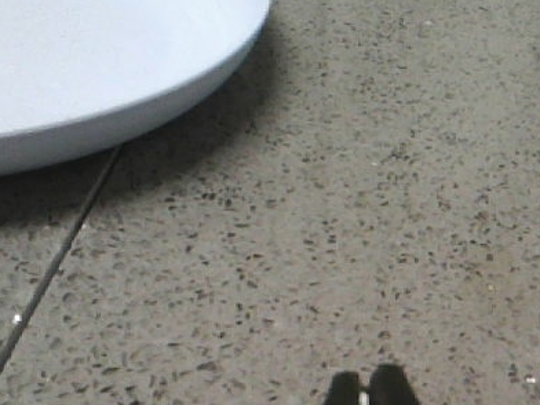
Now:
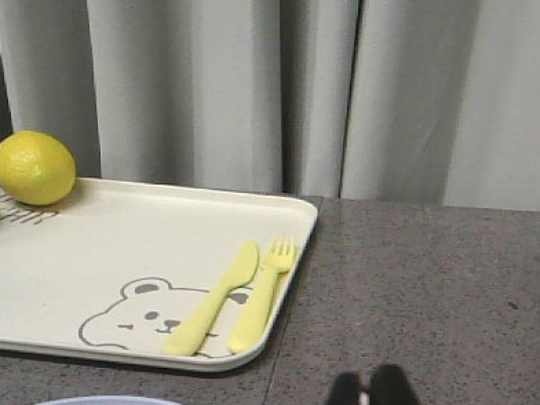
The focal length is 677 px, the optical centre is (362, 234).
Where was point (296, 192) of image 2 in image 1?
out of view
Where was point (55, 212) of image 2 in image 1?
out of view
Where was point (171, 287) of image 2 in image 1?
out of view
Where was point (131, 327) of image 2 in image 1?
out of view
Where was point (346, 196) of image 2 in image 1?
out of view
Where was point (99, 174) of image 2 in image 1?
out of view
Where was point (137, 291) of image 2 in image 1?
out of view
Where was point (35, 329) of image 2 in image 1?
out of view
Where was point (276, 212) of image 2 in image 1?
out of view
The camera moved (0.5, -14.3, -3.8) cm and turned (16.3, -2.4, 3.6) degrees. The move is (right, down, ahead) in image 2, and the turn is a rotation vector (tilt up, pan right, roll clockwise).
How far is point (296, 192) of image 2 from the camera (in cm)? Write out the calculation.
Same point in image 1: out of view, so can't triangulate
Estimated depth ≈ 72.6 cm
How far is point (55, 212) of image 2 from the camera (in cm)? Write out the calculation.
Same point in image 1: out of view, so can't triangulate
Estimated depth ≈ 62.4 cm
